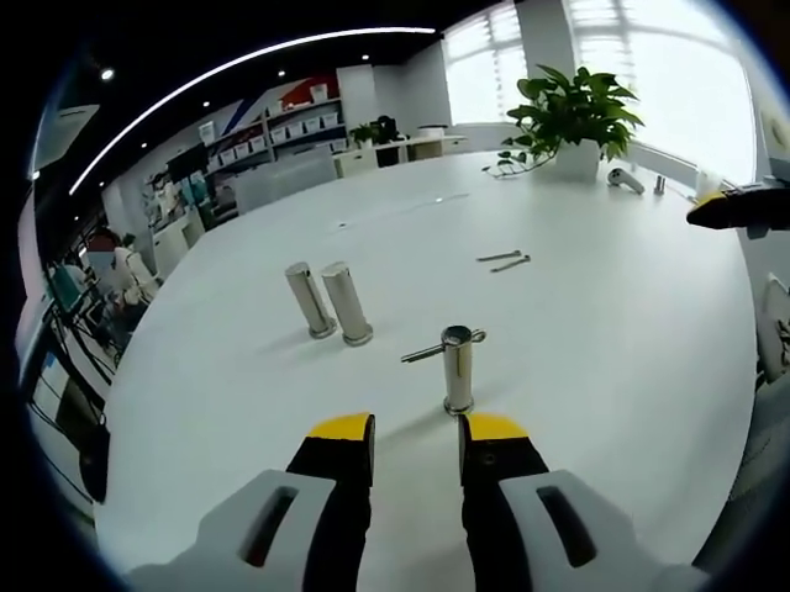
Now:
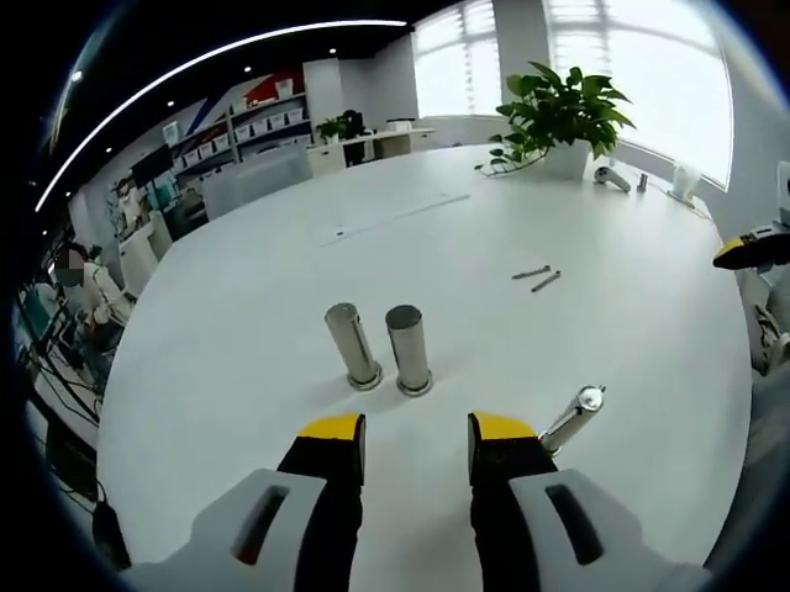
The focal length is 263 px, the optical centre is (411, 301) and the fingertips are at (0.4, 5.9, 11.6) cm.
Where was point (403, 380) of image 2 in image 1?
[346, 333]
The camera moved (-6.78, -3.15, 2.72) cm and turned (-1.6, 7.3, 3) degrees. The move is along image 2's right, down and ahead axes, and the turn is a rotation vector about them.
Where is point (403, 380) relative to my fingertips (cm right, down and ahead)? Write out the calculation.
Match in image 1: (346, 333)
Lens distortion: small
Corrected for the turn = (346, 333) rotated by (1.6, -7.3, -3) degrees = (311, 331)
Shift in x = 311 - 403 = -92 px
Pixels from centre = 311 - 411 = -100 px
Depth = (focal length * move right - pixels from centre * move ahead) / shift = (263 * (-6.78) - (-100) * 2.72) / (-92) = (-1783.14 - (-272)) / (-92) = -1511.14 / (-92) = 16.4 cm
Right of the camera ~ -0.6 cm
Down from the camera ~ 5.1 cm
From the fingertips = (right, down, depth) - fingertips = (-0.6, 5.1, 16.4) - (0.4, 5.9, 11.6) = (-1.0, -0.8, 4.8) cm
Is that point where the fingertips would close? no
